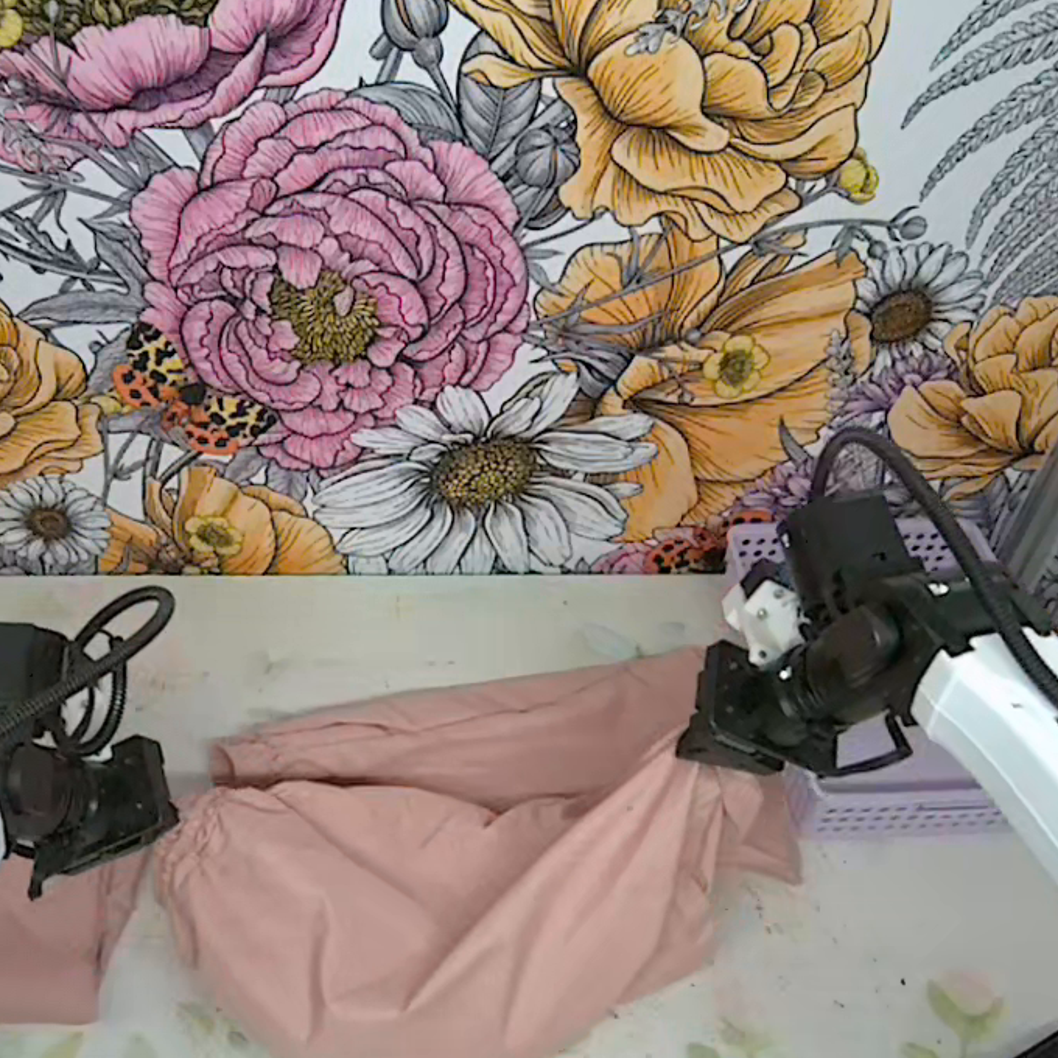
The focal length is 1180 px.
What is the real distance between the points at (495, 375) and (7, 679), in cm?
58.1
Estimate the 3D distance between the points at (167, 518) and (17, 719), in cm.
56.9
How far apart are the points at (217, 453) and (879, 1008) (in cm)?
77.2
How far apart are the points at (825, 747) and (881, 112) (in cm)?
50.7
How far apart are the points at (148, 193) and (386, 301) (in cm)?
21.4
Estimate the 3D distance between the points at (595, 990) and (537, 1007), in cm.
5.0
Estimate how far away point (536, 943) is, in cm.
83.0
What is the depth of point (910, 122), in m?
0.917
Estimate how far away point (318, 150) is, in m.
0.932
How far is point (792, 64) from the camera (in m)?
0.885
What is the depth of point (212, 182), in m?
0.950
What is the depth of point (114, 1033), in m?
0.930
